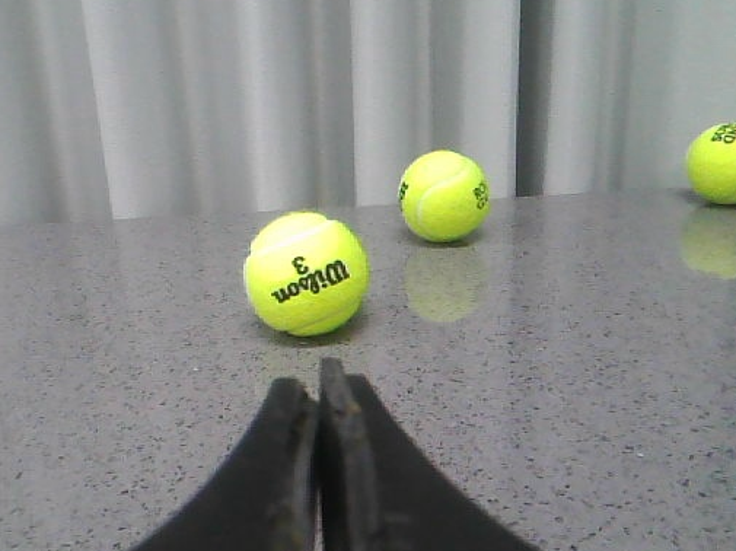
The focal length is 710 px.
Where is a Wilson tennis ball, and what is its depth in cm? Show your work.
Location: (442, 187)
Edge pixels: (443, 150), (443, 241)
Size in pixels = 241 - 150 = 91 px
True size ≈ 6.7 cm
Depth = focal length * true size / size in pixels = 710 * 6.7 / 91 = 52.3 cm
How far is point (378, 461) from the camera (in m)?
0.089
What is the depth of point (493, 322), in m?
0.398
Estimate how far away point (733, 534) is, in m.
0.232
